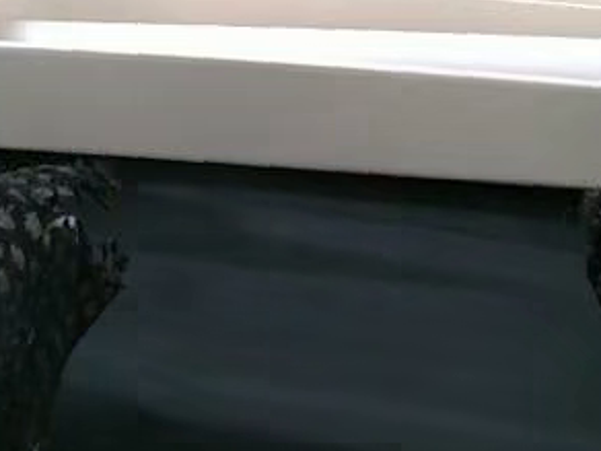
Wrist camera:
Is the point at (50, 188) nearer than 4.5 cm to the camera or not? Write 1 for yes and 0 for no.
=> 0
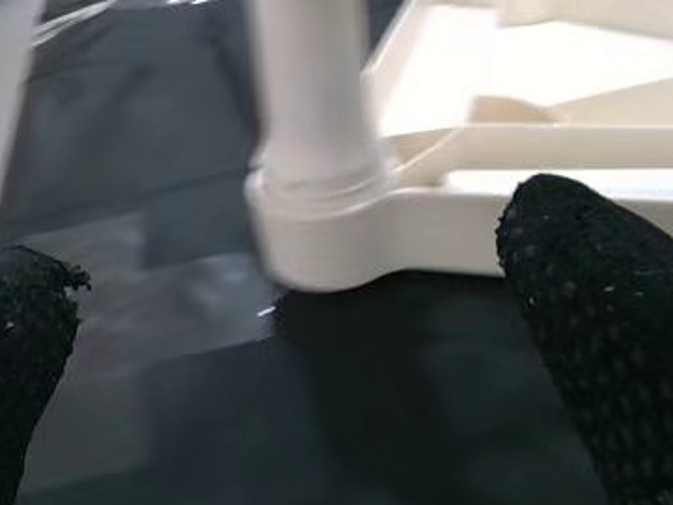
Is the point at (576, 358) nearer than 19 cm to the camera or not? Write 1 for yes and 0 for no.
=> 1
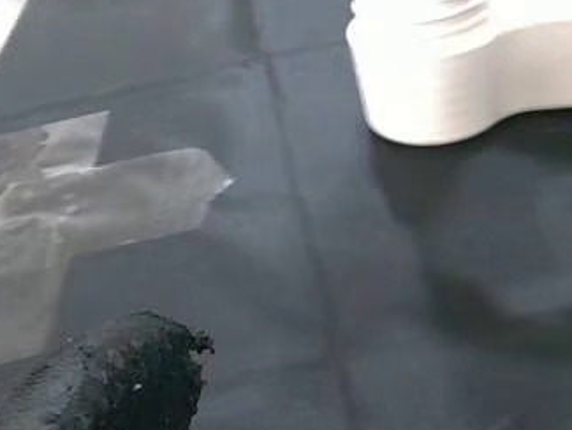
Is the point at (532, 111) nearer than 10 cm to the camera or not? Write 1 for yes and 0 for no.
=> 0
